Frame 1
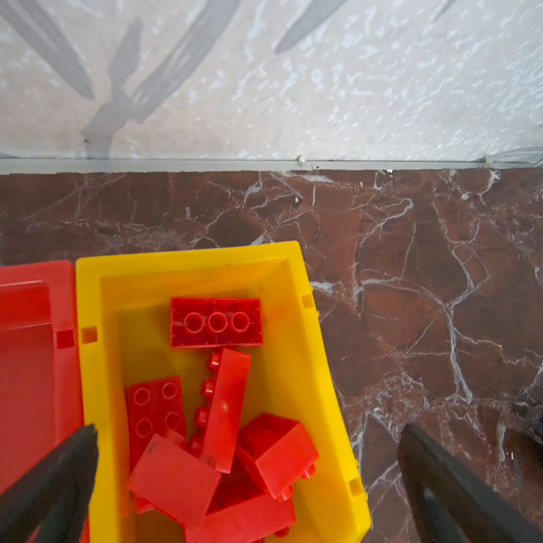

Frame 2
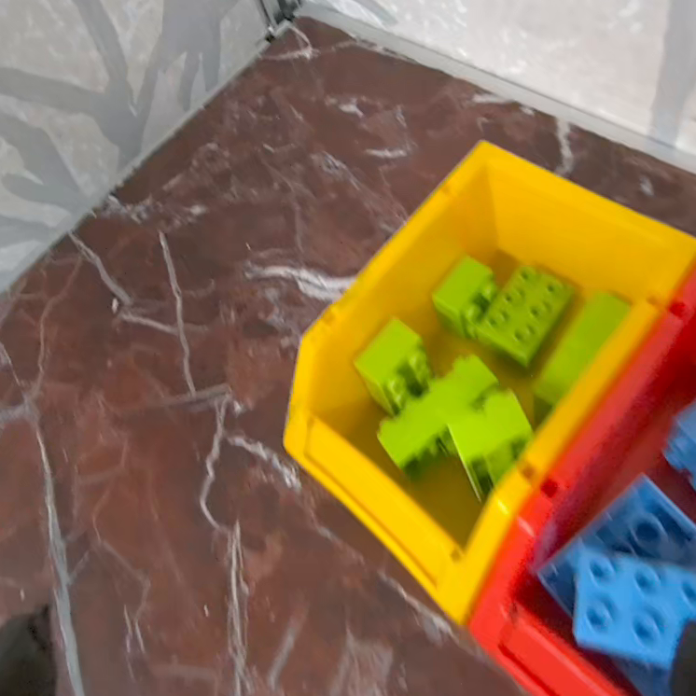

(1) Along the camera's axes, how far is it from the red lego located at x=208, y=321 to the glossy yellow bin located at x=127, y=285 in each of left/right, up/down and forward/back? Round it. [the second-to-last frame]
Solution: Left by 4 centimeters, up by 2 centimeters, back by 4 centimeters
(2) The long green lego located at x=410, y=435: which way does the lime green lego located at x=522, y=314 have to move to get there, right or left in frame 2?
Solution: Left
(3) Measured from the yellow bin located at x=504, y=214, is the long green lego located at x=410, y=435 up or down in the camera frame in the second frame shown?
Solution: Down
